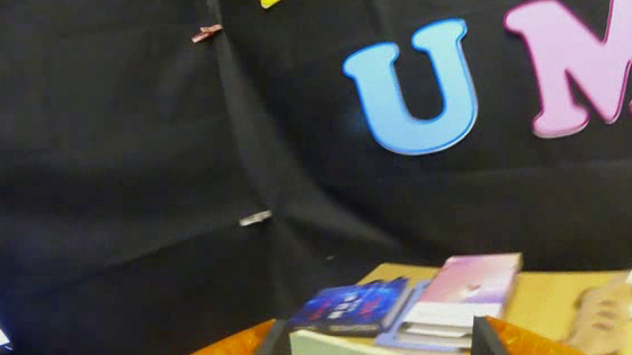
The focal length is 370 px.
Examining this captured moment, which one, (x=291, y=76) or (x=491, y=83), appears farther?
(x=291, y=76)

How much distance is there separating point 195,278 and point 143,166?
417 millimetres

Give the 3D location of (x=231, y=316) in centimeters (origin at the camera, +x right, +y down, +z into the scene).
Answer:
(-29.0, 50.8, 110.5)

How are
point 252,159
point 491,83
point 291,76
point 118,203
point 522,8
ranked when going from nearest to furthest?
point 522,8, point 491,83, point 118,203, point 291,76, point 252,159

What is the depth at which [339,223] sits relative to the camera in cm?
118.1

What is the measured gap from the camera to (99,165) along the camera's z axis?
94.4cm

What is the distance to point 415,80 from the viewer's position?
827mm

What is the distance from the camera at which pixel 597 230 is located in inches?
24.35

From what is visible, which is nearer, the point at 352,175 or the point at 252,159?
the point at 352,175

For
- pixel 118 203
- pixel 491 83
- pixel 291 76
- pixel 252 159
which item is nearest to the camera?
pixel 491 83

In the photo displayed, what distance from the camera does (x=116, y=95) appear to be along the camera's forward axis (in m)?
1.01

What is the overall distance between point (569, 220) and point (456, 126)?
0.36 meters

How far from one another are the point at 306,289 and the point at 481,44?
1043 millimetres

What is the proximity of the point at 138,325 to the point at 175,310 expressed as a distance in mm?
135

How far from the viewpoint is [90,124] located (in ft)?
3.08

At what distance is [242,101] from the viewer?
1259mm

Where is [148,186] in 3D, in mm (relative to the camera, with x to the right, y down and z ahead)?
(-511, 32, 1038)

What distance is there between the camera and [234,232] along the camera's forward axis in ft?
3.93

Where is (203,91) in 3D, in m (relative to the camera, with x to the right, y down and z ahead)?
(-0.402, -0.335, 1.223)

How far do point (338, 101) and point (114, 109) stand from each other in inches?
27.00

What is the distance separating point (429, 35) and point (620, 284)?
2.344ft

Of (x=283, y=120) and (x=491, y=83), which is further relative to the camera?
(x=283, y=120)

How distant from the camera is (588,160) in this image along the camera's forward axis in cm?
59.7
